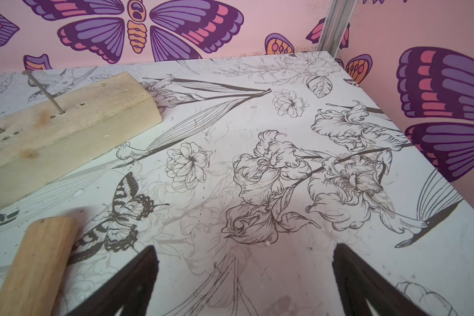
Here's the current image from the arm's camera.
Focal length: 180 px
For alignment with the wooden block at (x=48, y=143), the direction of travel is left.
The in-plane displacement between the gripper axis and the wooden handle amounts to 16.1 cm to the left and 4.2 cm down.
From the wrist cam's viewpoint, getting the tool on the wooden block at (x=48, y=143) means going up.
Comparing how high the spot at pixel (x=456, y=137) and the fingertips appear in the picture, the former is higher.
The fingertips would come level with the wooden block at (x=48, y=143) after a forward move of 10.3 cm.
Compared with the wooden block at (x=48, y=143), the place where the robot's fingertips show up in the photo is lower.
